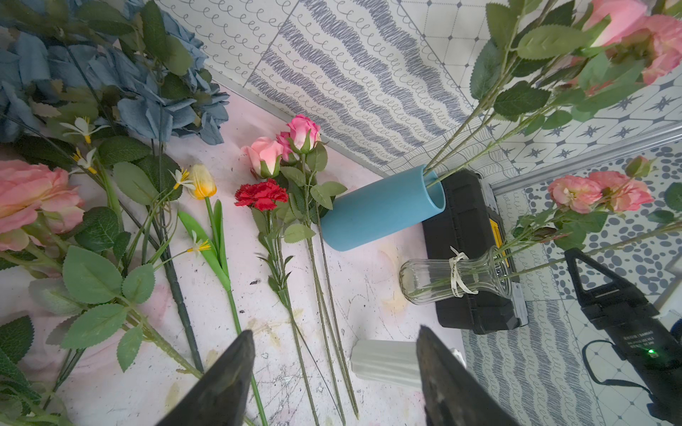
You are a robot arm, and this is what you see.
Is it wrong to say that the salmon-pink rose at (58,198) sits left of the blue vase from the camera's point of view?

No.

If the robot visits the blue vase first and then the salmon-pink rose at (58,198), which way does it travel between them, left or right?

Left.

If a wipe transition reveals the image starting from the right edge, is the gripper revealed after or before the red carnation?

Before.

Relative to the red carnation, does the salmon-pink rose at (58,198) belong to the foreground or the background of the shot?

The foreground.

